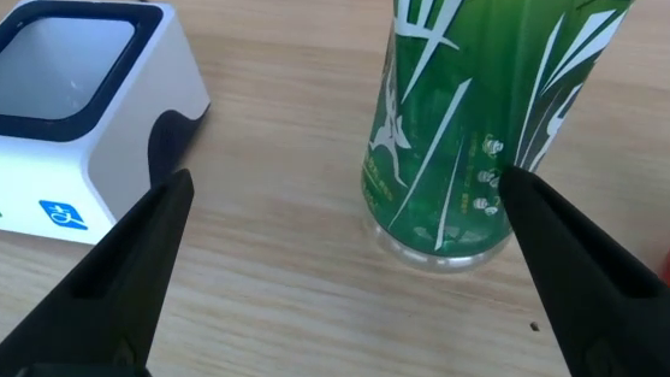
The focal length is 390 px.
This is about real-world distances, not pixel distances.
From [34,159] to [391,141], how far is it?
0.14 m

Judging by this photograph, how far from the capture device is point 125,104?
0.544 ft

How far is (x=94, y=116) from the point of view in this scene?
157 millimetres

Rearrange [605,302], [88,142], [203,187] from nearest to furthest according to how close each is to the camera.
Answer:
[605,302] → [88,142] → [203,187]

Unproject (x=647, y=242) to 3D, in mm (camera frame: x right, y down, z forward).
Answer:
(149, 26, 191)

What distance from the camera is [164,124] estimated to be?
0.639 ft

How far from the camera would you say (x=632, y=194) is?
0.680 ft

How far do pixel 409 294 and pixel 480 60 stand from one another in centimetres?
10.6

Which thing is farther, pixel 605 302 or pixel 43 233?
pixel 43 233

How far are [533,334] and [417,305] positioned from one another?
0.05 m

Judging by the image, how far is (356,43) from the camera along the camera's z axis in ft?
0.96

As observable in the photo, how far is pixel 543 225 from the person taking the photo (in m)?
0.10

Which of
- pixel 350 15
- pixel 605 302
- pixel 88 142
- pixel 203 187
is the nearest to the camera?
pixel 605 302

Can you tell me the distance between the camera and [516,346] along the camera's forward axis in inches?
6.31

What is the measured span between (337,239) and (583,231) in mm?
114

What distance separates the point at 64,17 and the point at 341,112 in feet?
0.52

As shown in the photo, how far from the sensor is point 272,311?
0.17 meters

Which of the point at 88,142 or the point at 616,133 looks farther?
the point at 616,133

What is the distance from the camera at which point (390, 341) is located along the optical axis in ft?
0.53

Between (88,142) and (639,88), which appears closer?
(88,142)

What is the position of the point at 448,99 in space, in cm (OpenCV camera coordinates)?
(3.3, -2.6, 11.6)

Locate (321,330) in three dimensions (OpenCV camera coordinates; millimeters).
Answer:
(-6, 60, 165)

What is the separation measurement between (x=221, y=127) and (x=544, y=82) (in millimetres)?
182
